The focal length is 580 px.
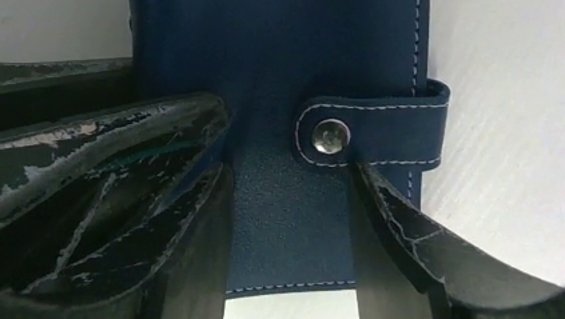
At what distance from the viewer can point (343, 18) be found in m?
0.142

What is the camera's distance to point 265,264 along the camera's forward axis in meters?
0.172

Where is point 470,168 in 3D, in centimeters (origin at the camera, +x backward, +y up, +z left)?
(-17.3, -0.3, -5.7)

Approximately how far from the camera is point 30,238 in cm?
9.9

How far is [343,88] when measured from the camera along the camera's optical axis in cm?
15.0

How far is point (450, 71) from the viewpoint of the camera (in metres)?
0.157

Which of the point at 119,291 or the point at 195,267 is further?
the point at 195,267

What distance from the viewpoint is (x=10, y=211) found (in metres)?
0.090

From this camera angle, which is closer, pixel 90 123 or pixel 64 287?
pixel 64 287

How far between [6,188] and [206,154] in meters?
0.062

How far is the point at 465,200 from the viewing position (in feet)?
0.585

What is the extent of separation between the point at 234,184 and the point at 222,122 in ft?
0.061

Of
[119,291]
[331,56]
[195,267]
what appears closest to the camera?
[119,291]

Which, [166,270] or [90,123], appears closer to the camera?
[166,270]

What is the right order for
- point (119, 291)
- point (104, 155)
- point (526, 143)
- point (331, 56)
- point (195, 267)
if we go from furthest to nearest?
point (526, 143), point (331, 56), point (104, 155), point (195, 267), point (119, 291)

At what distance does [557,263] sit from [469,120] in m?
0.067

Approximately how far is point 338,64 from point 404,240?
0.217ft

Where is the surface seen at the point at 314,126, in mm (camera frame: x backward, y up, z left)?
(-151, 9, -8)

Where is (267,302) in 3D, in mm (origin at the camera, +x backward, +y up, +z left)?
(-188, -45, 4)

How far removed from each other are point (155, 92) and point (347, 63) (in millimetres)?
49

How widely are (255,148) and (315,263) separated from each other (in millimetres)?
42

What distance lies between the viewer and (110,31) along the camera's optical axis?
0.466 ft

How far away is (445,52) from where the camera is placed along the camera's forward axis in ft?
0.507
